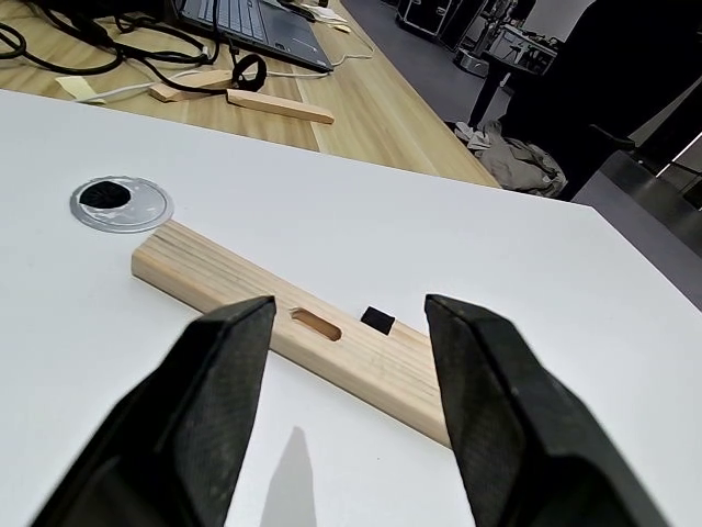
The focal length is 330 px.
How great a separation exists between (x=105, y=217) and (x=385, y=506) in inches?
9.14

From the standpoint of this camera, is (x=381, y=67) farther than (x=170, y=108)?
Yes

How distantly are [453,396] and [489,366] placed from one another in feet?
0.068

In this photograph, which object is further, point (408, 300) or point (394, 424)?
point (408, 300)

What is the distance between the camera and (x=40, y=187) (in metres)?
0.209

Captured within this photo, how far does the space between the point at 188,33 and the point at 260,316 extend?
1.921 ft

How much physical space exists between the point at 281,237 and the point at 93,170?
0.448ft

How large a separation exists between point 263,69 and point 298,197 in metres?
0.223

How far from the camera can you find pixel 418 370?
7.85 inches

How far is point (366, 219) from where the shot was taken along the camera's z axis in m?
0.311

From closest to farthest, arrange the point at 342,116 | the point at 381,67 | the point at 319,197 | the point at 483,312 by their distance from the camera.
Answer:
the point at 483,312 → the point at 319,197 → the point at 342,116 → the point at 381,67

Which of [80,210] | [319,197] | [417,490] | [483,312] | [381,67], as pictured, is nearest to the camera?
[483,312]

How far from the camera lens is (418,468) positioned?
0.175 meters

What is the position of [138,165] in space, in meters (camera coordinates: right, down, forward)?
(-0.161, -0.089, 0.253)

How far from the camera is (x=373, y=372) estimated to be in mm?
187

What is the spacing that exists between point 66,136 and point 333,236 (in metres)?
0.212

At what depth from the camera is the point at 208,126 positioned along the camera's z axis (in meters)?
0.336

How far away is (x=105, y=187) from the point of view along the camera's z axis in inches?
8.96

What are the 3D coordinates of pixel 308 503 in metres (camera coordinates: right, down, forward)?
(-0.018, 0.097, 0.147)

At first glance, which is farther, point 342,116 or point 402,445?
point 342,116

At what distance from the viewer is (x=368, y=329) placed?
0.204m

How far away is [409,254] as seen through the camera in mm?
298

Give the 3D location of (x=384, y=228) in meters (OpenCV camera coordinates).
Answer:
(0.032, -0.050, 0.310)
